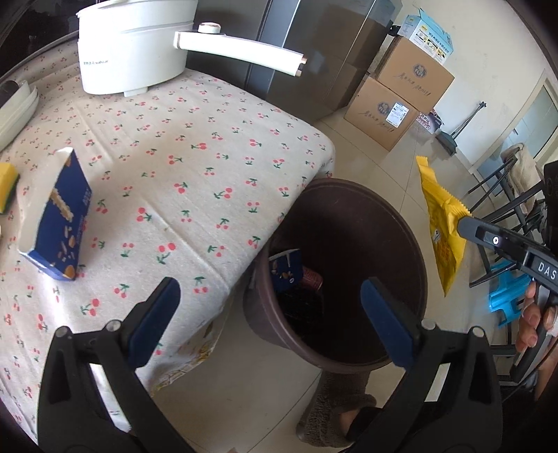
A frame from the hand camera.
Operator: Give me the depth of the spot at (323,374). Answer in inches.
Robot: Maybe 15.5 in.
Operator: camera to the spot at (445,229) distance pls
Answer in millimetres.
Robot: Around 146 mm.
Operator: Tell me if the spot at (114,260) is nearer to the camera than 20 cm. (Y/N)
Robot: Y.
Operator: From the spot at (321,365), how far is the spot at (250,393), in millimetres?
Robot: ~311 mm
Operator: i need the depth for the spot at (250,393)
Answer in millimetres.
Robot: It's about 347 mm away.
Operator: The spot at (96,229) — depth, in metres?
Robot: Close to 0.139 m.
